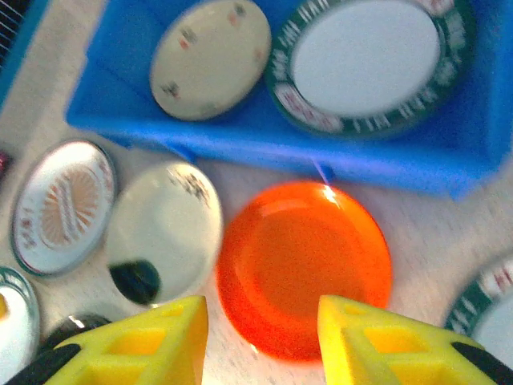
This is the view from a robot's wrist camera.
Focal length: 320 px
Operator here: in the gripper camera, should I jog up or down to aim at the green-rimmed plate located at (369, 60)?
Answer: Up.
Operator here: in the gripper camera, should I jog up or down to aim at the cream plate located at (210, 58)?
Answer: Up.
Please estimate the fingertips' distance from the sunburst plate located at (64, 204). Answer in centimeters. No need to be exact.
Answer: 41 cm.
What forward distance along the gripper's axis separates the fingertips from the cream plate located at (210, 58) in centimeters? No need to be exact.
Answer: 33 cm.
